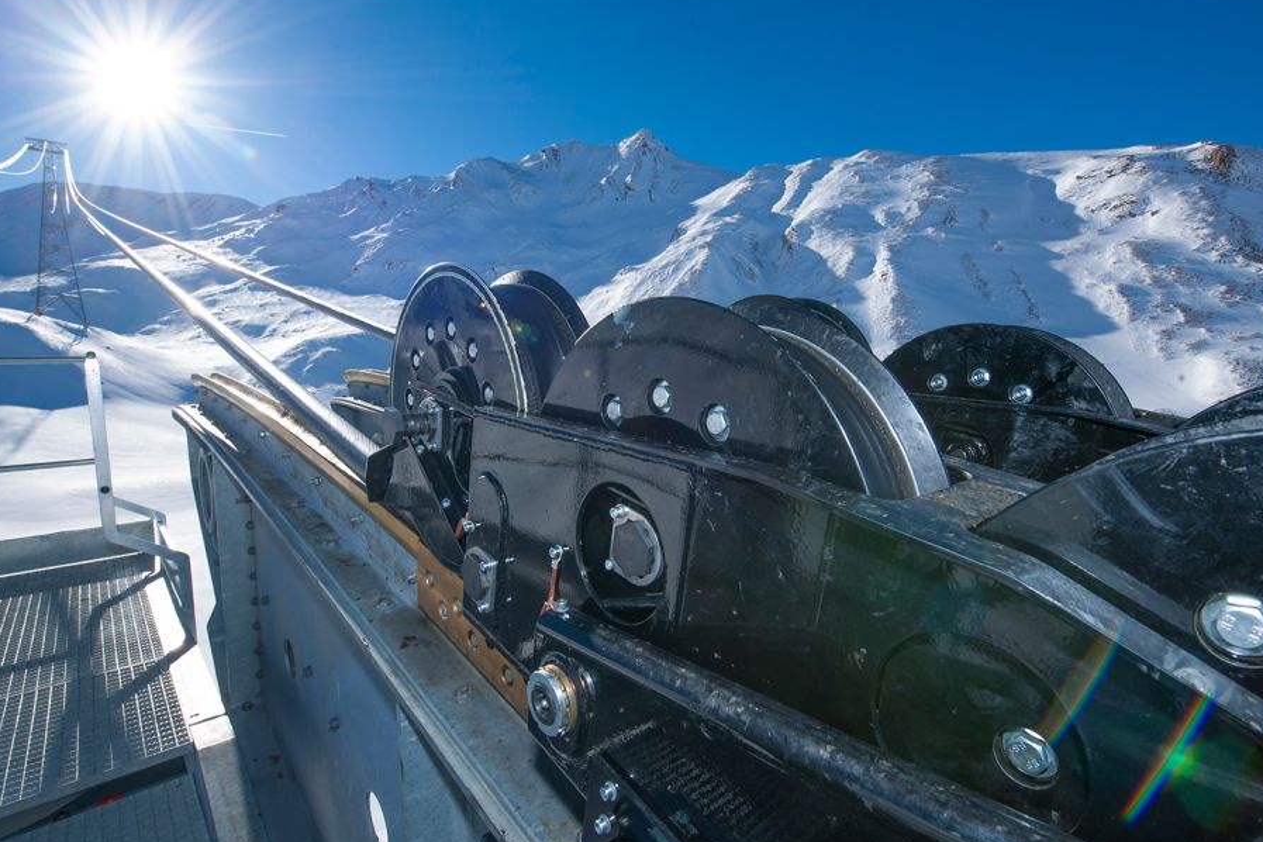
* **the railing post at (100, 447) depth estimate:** 4.1m
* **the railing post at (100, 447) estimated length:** 1.1m
